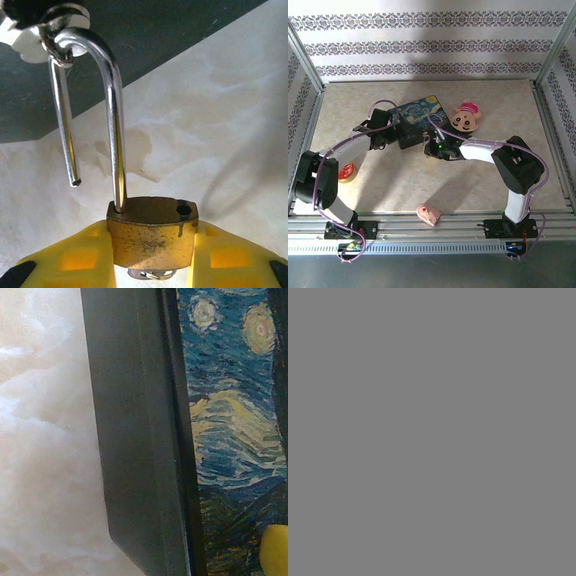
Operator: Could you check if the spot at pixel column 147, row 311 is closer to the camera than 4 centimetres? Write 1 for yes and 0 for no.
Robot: 0
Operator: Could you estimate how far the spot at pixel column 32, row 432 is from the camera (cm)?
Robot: 14.7
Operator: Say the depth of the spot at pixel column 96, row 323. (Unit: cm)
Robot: 13.8
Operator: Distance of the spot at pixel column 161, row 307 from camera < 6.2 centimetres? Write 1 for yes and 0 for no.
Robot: 0
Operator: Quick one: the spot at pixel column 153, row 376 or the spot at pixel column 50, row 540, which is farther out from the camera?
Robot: spot at pixel column 50, row 540
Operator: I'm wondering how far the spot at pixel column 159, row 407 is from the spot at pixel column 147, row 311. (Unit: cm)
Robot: 2.7
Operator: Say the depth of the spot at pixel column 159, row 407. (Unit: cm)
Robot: 8.4
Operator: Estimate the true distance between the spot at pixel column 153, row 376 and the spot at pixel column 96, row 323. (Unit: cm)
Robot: 6.9
